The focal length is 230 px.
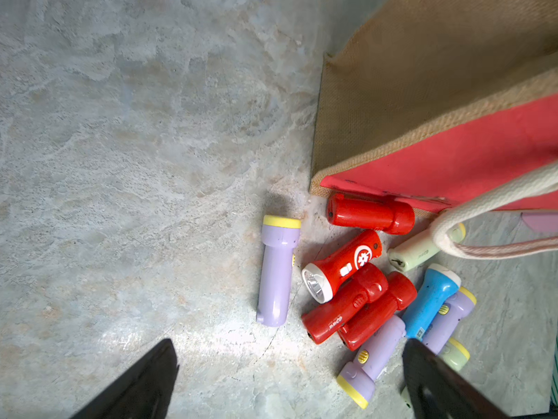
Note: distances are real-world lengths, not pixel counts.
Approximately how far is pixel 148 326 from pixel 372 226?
290 millimetres

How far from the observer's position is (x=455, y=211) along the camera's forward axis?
188mm

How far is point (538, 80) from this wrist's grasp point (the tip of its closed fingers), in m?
0.17

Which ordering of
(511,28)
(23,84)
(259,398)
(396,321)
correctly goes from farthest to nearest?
(396,321) > (259,398) > (23,84) > (511,28)

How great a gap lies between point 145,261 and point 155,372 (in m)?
0.20

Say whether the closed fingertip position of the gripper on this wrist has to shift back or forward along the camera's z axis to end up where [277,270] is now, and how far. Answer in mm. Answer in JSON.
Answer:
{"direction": "forward", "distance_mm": 172}

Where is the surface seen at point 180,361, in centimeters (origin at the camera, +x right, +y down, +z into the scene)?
(-11.1, 16.1, 26.6)

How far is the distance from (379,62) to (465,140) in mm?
143

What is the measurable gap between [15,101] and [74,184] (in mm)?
84

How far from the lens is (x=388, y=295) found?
0.32 m

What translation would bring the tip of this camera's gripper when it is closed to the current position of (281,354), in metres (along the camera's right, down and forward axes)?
(0.000, 0.125, 0.209)

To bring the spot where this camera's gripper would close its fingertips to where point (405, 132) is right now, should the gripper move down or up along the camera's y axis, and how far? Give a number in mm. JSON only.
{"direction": "up", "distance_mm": 108}

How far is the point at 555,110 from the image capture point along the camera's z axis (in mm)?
118

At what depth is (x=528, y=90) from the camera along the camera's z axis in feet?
0.37

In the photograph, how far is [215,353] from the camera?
27.8 cm

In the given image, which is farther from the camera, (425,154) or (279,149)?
(279,149)

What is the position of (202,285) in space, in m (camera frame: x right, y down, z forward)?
(-0.088, 0.082, 0.275)

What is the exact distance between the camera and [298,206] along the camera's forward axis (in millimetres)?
314

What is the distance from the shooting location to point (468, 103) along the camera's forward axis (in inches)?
5.33

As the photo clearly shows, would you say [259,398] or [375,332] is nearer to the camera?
[259,398]

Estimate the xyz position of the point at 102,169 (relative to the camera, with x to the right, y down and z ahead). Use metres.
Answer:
(-0.180, -0.038, 0.248)

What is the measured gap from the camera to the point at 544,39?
150 mm

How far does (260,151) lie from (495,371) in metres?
0.59

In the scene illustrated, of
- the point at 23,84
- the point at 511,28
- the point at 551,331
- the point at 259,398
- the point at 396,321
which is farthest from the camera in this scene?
the point at 551,331

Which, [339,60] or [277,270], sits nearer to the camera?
[277,270]

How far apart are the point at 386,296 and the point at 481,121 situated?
240 mm

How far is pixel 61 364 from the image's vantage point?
0.770 ft
